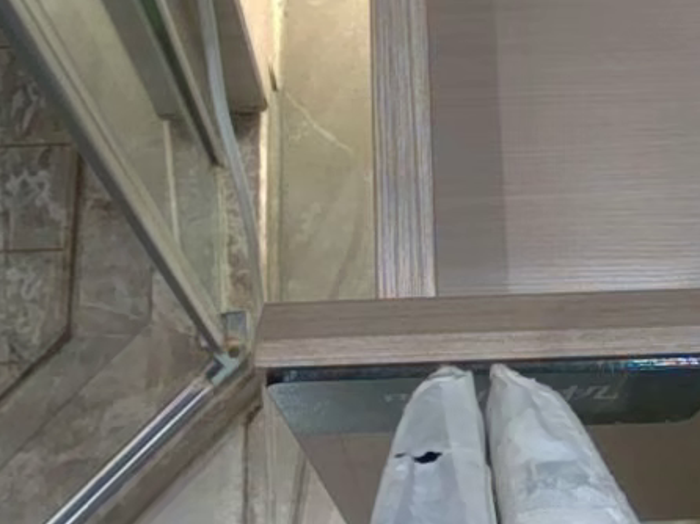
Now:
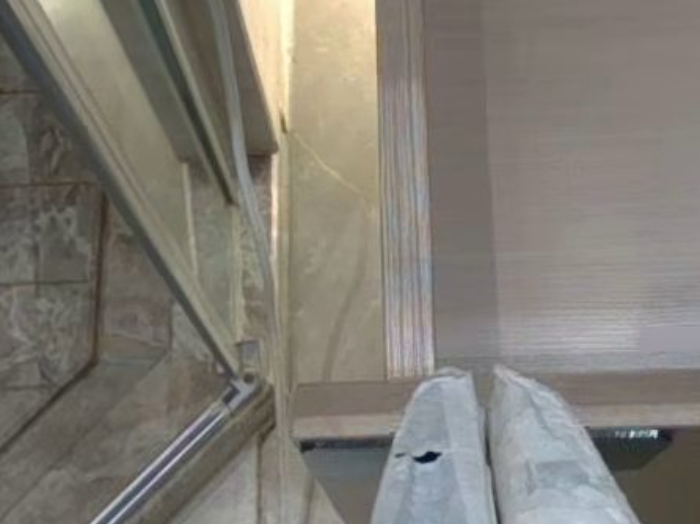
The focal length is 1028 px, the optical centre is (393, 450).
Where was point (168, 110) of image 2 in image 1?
[143, 50]
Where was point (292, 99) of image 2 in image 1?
[283, 55]
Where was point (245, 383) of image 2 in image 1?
[230, 357]
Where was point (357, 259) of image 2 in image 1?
[352, 226]
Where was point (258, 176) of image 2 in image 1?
[244, 135]
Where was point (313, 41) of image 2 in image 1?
out of view
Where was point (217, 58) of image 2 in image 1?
out of view
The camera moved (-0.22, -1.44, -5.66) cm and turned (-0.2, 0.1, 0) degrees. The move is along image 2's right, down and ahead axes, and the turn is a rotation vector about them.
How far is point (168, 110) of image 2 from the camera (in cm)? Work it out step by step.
Same point in image 1: (143, 50)
Lens distortion: small
With the camera's turn undone = (143, 50) rotated by (0.2, -0.1, 0) degrees = (141, 46)
Parallax in y = 46 - 110 = -64 px
Pixels from centre = 46 - 450 = -404 px
Depth = (focal length · move down - pixels from centre · move ahead) / parallax = (1028 · (-1.44) - (-404) · (-5.66)) / (-64) = (-1480.32 - 2286.64) / (-64) = -3766.96 / (-64) = 58.9 cm
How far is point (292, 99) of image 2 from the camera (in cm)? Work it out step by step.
Same point in image 1: (283, 55)
Lens distortion: small
With the camera's turn undone = (283, 55) rotated by (0.2, -0.1, 0) degrees = (281, 51)
Parallax in y = 51 - 99 = -48 px
Pixels from centre = 51 - 450 = -399 px
Depth = (focal length · move down - pixels from centre · move ahead) / parallax = (1028 · (-1.44) - (-399) · (-5.66)) / (-48) = (-1480.32 - 2258.34) / (-48) = -3738.66 / (-48) = 77.9 cm
